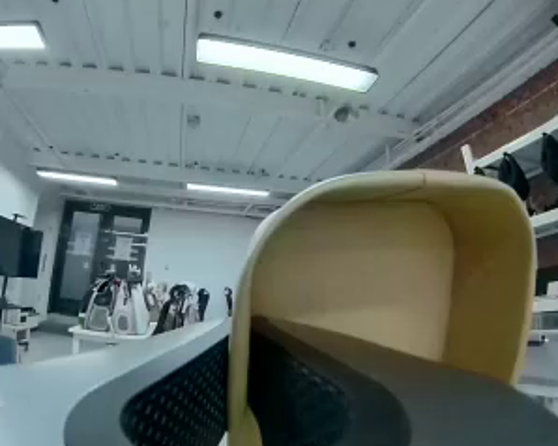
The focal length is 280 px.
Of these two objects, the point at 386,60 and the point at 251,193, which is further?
the point at 251,193

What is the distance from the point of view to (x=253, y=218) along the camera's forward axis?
16.634 feet

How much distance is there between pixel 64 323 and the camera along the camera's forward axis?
414.9 cm

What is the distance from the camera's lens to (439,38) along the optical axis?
169.0cm

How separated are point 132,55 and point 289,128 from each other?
1752mm

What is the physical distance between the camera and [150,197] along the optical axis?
446.2 centimetres

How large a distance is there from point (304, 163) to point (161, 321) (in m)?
2.69

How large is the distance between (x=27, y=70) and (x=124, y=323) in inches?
89.75

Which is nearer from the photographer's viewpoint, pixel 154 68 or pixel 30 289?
pixel 154 68

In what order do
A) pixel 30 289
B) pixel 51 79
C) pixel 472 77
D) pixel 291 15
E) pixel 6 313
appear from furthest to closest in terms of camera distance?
pixel 30 289 > pixel 6 313 > pixel 472 77 > pixel 51 79 > pixel 291 15

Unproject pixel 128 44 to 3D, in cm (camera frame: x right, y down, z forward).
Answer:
(-112.3, -131.8, 167.3)

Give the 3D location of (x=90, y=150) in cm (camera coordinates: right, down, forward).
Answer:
(-260.7, -94.2, 333.4)

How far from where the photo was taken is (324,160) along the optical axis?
3.78m

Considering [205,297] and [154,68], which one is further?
[205,297]

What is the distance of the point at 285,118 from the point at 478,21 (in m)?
1.92

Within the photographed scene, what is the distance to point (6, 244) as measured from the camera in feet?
8.23

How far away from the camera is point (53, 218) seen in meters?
4.11

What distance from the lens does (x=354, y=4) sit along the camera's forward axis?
1461 millimetres

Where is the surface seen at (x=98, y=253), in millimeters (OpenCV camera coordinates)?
(-3029, 601, 4269)

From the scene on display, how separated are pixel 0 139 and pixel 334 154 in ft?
14.27

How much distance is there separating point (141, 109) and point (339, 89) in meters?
1.97

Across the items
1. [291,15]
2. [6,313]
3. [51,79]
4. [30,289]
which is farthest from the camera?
[30,289]

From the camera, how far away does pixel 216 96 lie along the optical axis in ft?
7.11
